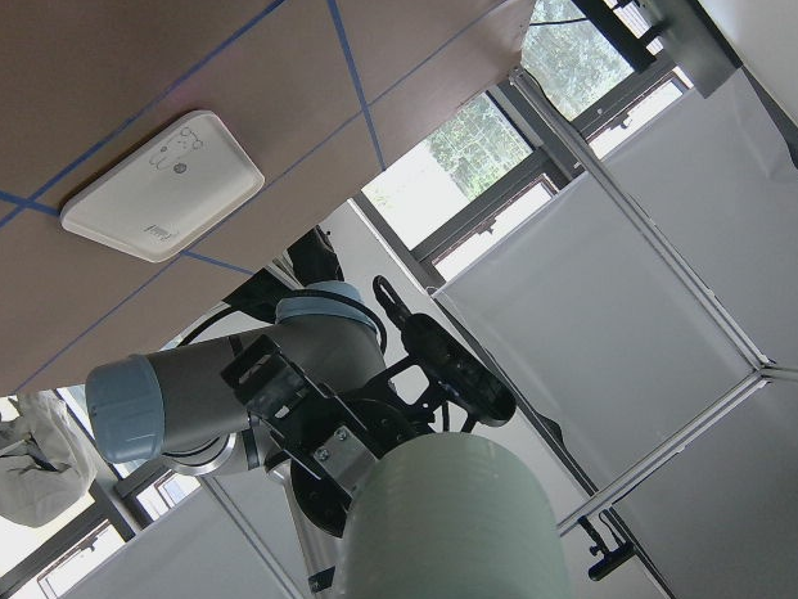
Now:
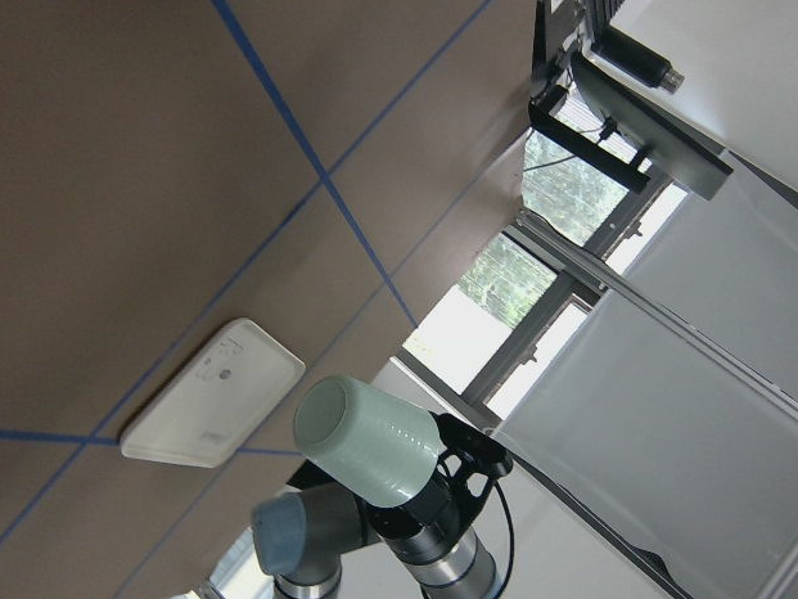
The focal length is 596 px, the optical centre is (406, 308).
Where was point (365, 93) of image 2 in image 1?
out of view
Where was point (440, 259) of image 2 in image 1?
[422, 99]
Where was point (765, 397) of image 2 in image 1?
[695, 303]
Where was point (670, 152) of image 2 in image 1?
[685, 32]
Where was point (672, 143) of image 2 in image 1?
[691, 21]
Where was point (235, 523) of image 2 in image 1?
[169, 326]
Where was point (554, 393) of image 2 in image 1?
[501, 267]
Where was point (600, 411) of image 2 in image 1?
[540, 292]
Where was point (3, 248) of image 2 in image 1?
out of view
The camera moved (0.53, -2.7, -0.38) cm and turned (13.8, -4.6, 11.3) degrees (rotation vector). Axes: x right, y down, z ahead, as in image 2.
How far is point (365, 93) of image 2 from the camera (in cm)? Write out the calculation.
Match in image 1: out of view, so can't triangulate
Depth by eye ≈ 64.5 cm
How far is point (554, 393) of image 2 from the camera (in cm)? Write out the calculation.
Match in image 1: (501, 267)
Lens distortion: small
With the camera's turn undone = (501, 267) rotated by (-13.8, 4.6, -11.3) degrees = (556, 388)
Parallax in y = 388 - 393 = -5 px, too small to triangulate
Depth by eye ≈ 258.5 cm
